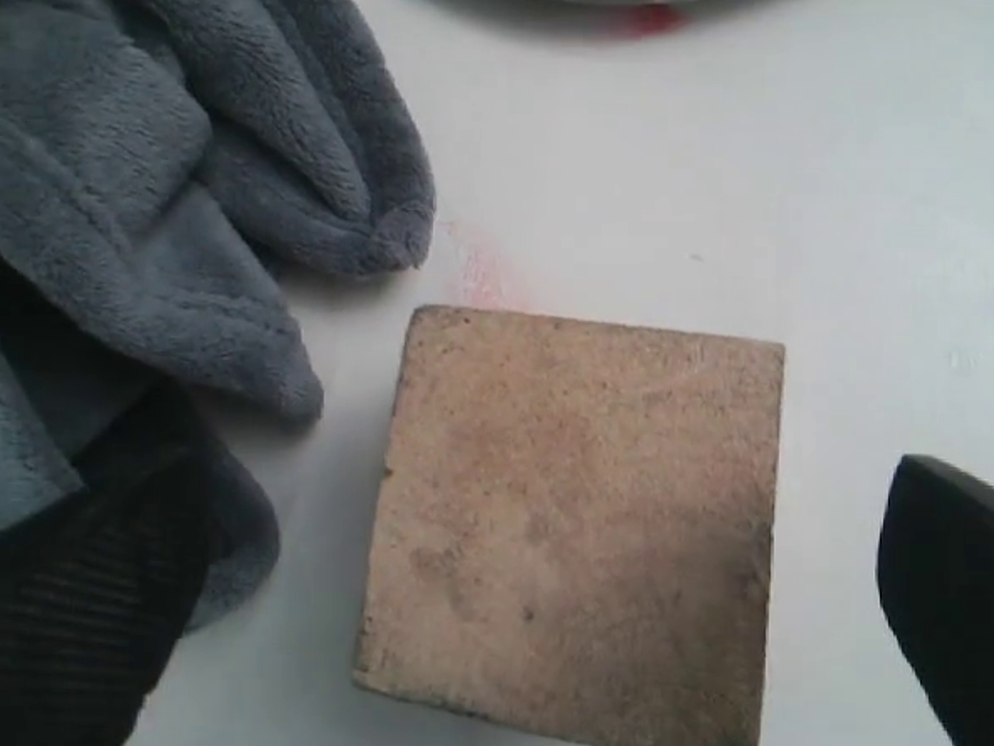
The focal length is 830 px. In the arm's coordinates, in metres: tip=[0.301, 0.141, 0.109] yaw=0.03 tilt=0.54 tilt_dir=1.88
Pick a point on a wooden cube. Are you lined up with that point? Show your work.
Wooden cube: pixel (576, 526)
Where the gripper would land: (567, 532)
Offset right in the image ≈ 0.001 m
Offset up in the image ≈ 0.002 m
Image right, in the arm's axes = (cos(yaw), sin(yaw)) = (cos(0.03), sin(0.03)) = (1.000, 0.030)
Image up, in the arm's axes = (-sin(yaw), cos(yaw)) = (-0.030, 1.000)
Move = offset right × image right + offset up × image up = 0.001 × (1.000, 0.030) + 0.002 × (-0.030, 1.000) = (0.001, 0.002) m
Target = tip + move = (0.301, 0.141) + (0.001, 0.002) = (0.302, 0.143) m
Distance to move = √(0.001² + 0.002²) = 0.002 m
Lined up (within 0.02 m)? 0.002 < 0.02, so yes
